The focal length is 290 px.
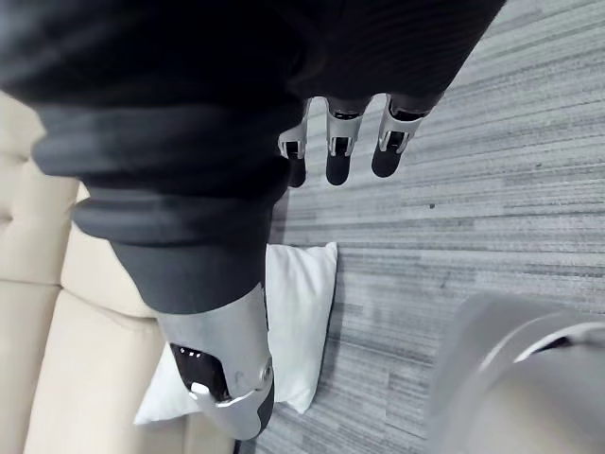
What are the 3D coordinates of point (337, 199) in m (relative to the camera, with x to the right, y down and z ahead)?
(0.111, -0.100, 0.731)

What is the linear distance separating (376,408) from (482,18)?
657 millimetres

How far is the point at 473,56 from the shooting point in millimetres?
591

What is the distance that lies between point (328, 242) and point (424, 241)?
22.8 cm

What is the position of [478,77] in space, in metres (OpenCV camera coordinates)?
(0.374, -0.328, 0.578)

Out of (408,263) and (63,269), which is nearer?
(408,263)

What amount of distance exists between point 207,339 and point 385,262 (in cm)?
59.5

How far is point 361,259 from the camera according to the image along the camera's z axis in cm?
65.6

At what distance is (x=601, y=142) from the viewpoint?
1.459 feet

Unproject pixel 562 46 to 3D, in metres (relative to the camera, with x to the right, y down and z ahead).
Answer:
(0.483, -0.345, 0.498)

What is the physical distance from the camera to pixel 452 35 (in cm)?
6.1

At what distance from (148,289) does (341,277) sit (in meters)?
0.633

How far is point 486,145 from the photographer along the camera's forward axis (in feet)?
1.791

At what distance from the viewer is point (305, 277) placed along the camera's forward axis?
70.7 centimetres

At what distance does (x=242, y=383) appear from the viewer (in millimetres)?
79

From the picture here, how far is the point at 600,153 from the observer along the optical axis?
444 millimetres

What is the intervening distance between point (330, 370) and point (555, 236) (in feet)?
1.618

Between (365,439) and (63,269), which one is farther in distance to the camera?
(63,269)

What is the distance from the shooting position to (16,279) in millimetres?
891

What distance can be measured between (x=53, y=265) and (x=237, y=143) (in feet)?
3.365

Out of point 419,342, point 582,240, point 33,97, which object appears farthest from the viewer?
point 419,342

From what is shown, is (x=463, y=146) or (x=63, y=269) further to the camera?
(x=63, y=269)

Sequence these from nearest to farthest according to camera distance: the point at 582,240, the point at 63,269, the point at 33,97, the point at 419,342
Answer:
the point at 33,97 < the point at 582,240 < the point at 419,342 < the point at 63,269
